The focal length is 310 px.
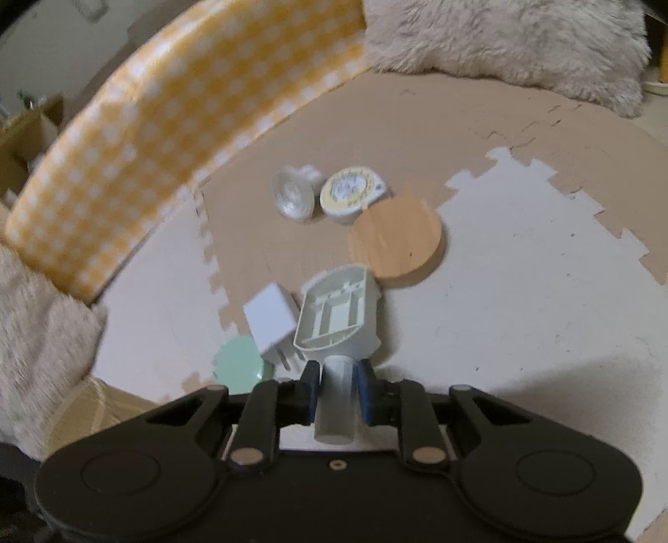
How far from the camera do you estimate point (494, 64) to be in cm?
23.6

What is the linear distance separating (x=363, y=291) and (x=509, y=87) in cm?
29.1

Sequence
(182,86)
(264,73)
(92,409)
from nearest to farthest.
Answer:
(92,409) < (182,86) < (264,73)

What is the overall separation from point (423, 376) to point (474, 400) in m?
0.095

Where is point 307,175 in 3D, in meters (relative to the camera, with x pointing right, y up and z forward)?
(-0.029, 0.098, 0.255)

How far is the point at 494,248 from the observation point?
18.9 cm

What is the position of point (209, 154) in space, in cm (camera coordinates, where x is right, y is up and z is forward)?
(-18.9, 19.4, 39.0)

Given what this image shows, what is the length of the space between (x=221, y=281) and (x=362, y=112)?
9.81 inches

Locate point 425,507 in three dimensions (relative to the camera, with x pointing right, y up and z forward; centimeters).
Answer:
(1.4, -3.7, 4.2)

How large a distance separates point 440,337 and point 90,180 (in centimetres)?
45.1

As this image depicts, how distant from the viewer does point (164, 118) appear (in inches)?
11.94

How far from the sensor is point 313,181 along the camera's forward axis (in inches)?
10.01

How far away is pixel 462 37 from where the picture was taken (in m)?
0.226

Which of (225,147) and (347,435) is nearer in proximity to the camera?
(347,435)

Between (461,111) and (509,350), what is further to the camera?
(461,111)

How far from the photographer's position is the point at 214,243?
1.068ft

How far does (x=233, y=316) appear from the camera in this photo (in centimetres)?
26.2

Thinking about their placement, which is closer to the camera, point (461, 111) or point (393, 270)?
point (393, 270)

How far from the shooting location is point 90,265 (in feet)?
1.288

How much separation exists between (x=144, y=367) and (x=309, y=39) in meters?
0.462

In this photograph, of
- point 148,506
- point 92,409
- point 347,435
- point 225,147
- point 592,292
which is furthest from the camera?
point 225,147

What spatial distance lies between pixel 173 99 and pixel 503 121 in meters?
0.372

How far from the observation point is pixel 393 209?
0.709 feet
